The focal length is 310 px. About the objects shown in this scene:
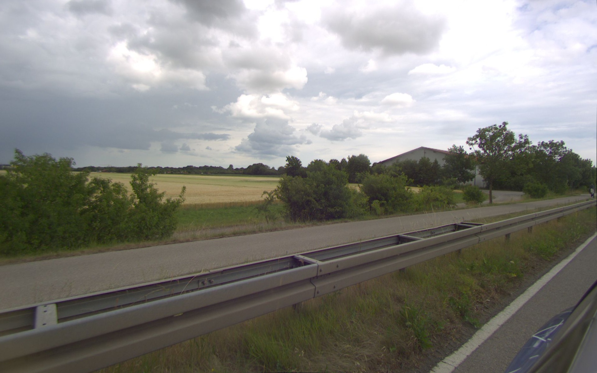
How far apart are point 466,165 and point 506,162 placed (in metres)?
45.9

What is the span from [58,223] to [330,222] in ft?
26.1

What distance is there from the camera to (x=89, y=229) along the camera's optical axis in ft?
26.0

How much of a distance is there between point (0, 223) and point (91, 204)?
75.6 inches

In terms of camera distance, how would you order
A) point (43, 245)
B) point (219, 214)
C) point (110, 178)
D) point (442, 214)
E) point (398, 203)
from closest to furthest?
1. point (43, 245)
2. point (110, 178)
3. point (442, 214)
4. point (398, 203)
5. point (219, 214)

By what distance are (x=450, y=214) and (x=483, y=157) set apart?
49.3 ft

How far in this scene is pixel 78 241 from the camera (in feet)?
23.7

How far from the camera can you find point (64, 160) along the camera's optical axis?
8.14 metres

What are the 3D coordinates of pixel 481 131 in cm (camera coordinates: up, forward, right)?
(424, 2659, 1614)

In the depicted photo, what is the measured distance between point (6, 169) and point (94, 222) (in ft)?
7.07

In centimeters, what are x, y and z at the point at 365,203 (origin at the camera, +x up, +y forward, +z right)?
(-93, 1441, 331)

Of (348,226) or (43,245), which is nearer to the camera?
(43,245)

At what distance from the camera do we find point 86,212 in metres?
8.03

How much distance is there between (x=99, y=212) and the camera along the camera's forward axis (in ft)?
25.3

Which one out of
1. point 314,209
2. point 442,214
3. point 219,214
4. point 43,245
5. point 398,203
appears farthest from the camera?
point 219,214

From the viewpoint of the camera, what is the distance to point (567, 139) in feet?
161

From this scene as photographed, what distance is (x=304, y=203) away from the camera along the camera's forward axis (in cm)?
1263

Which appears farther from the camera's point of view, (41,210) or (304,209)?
(304,209)

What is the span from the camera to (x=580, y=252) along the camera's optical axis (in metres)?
6.75

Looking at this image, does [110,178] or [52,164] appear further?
[110,178]

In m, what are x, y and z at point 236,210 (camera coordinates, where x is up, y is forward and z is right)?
(-1.86, 21.62, -4.08)

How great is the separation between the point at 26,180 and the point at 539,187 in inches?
1840

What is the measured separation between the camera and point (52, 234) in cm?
691
